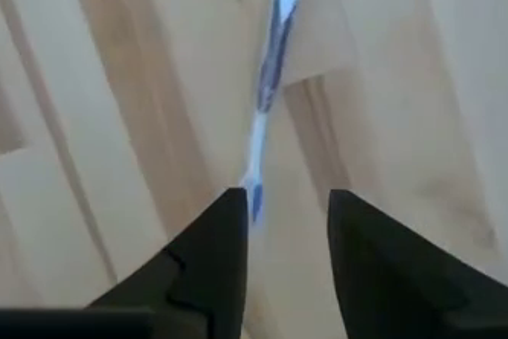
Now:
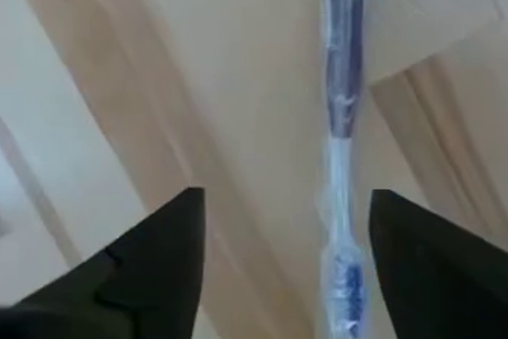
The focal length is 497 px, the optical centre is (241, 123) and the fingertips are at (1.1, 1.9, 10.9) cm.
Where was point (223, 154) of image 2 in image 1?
[189, 113]
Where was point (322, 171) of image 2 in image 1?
[248, 130]
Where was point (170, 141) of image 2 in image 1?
[156, 101]
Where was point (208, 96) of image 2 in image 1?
[186, 76]
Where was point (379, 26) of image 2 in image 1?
[293, 51]
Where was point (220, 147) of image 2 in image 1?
[188, 108]
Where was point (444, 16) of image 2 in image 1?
[328, 53]
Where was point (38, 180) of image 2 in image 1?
[57, 114]
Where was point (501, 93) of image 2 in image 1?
[351, 101]
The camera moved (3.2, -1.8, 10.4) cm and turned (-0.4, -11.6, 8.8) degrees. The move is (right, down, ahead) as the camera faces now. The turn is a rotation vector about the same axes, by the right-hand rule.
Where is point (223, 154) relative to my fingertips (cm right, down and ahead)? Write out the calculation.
In image 1: (189, 113)
Lens distortion: small
Without the rotation = (189, 113) rotated by (0.4, 11.6, -8.8) degrees = (288, 110)
Disparity in x = 288 - 223 = 65 px
Pixels from centre = 288 - 241 = 47 px
Depth = (focal length · move right - pixels from centre · move ahead) / disparity = (497 · 3.2 - 47 · 10.4) / 65 = (1590.4 - 488.8) / 65 = 1101.6 / 65 = 16.9 cm
Right of the camera = (x - centre x) · depth / focal length = (223 - 241) · 16.9 / 497 = -0.6 cm
Down from the camera = (y - centre y) · depth / focal length = (154 - 123) · 16.9 / 497 = 1.1 cm
From the fingertips = (right, down, depth) - fingertips = (-0.6, 1.1, 16.9) - (1.1, 1.9, 10.9) = (-1.7, -0.8, 6.0) cm
Between the fingers? no
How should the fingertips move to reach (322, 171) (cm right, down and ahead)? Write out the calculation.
In image 1: (248, 130)
Lens distortion: small
Without the rotation = (248, 130) rotated by (0.4, 11.6, -8.8) degrees = (351, 118)
Disparity in y = 118 - 171 = -53 px
Pixels from centre = 118 - 123 = -5 px
Depth = (focal length · move down - pixels from centre · move ahead) / disparity = (497 · (-1.8) - (-5) · 10.4) / (-53) = (-894.6 - (-52)) / (-53) = -842.6 / (-53) = 15.9 cm
Right of the camera = (x - centre x) · depth / focal length = (322 - 241) · 15.9 / 497 = 2.6 cm
Down from the camera = (y - centre y) · depth / focal length = (171 - 123) · 15.9 / 497 = 1.5 cm
From the fingertips = (right, down, depth) - fingertips = (2.6, 1.5, 15.9) - (1.1, 1.9, 10.9) = (1.5, -0.4, 5.0) cm
Between the fingers? no
